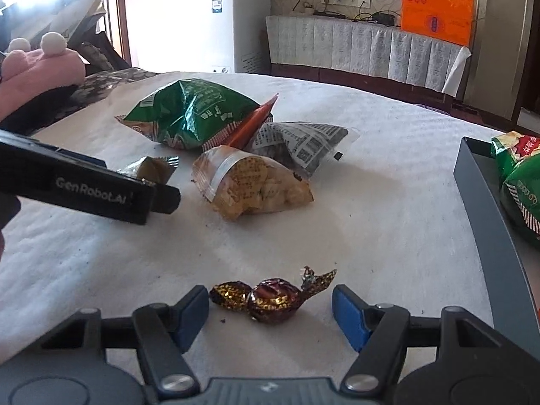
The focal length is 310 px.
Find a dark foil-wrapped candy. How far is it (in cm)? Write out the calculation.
Pixel: (271, 302)
Endpoints: (272, 279), (280, 322)
Apparent size = sqrt((280 - 272)**2 + (322 - 279)**2) = 44 px
Actual size ~ 2.3 cm
Depth = focal length * actual size / apparent size = 310 * 2.3 / 44 = 16.2 cm
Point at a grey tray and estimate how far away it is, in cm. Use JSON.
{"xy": [511, 300], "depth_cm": 13.1}
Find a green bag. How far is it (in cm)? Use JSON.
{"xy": [191, 114], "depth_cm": 27.1}
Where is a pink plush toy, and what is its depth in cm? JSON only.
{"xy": [31, 74], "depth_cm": 39.5}
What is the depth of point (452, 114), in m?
1.601
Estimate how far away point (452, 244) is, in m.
0.202
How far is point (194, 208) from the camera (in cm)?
23.3
